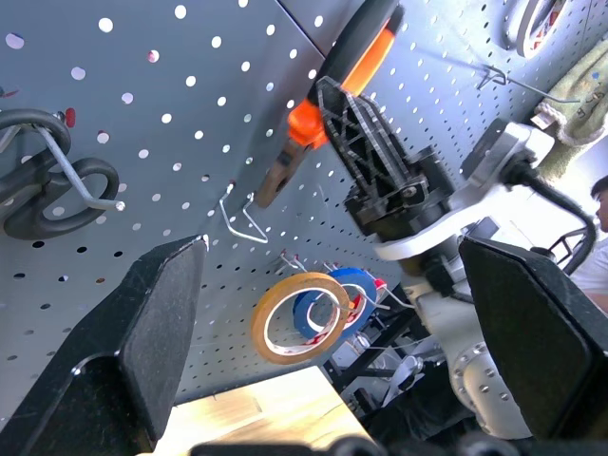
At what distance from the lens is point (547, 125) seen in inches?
26.27

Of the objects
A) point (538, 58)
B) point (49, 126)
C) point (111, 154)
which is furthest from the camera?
point (538, 58)

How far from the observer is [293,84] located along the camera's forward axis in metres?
0.26

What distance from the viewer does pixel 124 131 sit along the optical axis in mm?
200

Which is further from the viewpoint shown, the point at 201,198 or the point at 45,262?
the point at 201,198

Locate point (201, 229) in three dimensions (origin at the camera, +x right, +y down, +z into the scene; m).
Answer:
(-0.077, 0.000, 0.288)

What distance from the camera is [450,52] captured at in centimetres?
36.1

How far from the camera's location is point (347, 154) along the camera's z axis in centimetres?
22.7

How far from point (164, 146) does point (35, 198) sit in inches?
2.89

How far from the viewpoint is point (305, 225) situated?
384 millimetres

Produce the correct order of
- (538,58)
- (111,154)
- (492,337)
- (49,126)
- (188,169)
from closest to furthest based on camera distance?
(492,337) → (49,126) → (111,154) → (188,169) → (538,58)

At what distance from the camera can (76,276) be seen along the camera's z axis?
241mm

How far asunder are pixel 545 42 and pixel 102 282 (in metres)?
0.60

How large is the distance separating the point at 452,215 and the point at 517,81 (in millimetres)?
417

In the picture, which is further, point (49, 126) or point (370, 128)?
point (370, 128)

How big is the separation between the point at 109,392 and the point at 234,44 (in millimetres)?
198

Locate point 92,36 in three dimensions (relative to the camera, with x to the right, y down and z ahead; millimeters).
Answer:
(-92, -85, 163)

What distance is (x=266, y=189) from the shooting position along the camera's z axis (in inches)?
11.22

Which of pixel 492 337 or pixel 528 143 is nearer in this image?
pixel 492 337

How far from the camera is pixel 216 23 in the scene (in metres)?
0.20

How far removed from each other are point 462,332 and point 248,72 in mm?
208

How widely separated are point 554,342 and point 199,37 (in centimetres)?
20.2

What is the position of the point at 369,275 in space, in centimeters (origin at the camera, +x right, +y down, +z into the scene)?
(8.2, 5.7, 46.0)
